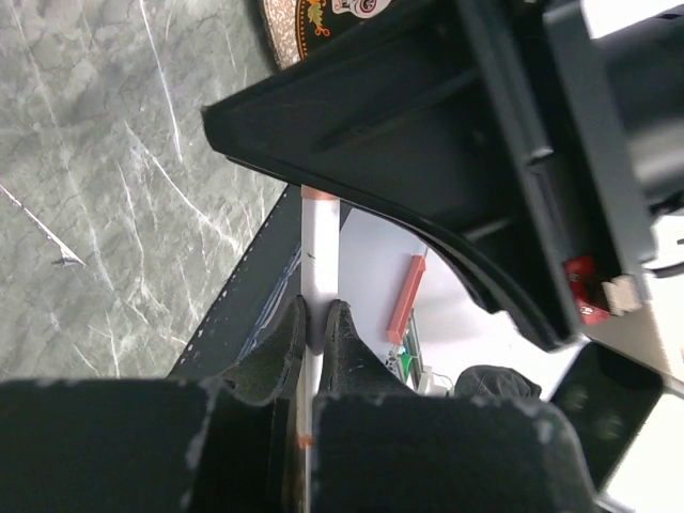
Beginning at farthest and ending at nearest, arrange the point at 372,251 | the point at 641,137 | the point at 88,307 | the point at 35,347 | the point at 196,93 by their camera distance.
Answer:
1. the point at 372,251
2. the point at 196,93
3. the point at 88,307
4. the point at 35,347
5. the point at 641,137

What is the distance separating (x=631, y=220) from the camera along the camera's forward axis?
10.1 cm

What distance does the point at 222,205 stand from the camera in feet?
1.096

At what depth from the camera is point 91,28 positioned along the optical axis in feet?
0.725

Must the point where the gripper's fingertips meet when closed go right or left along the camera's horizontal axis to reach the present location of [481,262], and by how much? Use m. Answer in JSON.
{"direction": "right", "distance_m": 0.044}

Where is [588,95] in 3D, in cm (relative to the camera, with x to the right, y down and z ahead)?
(5.8, -3.9, 9.8)

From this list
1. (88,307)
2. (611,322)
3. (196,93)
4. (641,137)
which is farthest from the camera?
(196,93)

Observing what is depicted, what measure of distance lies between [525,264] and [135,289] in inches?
9.39

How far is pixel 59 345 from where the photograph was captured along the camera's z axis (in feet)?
0.740

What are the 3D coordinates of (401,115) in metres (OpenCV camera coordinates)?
(0.017, -0.039, 0.115)

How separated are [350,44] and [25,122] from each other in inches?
6.92

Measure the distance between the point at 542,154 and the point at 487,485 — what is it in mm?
96

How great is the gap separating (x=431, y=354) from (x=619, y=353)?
59.23 inches

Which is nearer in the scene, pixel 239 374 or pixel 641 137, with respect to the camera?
pixel 239 374

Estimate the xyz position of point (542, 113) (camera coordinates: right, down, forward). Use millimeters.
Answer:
(52, -37, 107)

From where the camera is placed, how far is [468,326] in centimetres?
146.5

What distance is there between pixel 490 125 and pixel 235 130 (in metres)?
0.072

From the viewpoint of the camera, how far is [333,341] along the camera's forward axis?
10.2 cm

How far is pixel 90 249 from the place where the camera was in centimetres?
23.6

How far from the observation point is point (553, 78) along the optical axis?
0.099 meters

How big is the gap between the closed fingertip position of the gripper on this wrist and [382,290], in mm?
604

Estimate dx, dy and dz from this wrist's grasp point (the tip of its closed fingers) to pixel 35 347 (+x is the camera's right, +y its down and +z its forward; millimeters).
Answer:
(-152, 28, 65)

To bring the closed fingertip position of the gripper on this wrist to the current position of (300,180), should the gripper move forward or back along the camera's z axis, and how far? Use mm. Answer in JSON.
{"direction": "back", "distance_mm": 25}

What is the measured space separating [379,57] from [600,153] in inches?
2.44

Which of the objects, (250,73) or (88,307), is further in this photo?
(250,73)

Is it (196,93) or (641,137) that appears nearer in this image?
(641,137)

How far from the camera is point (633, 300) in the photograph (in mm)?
104
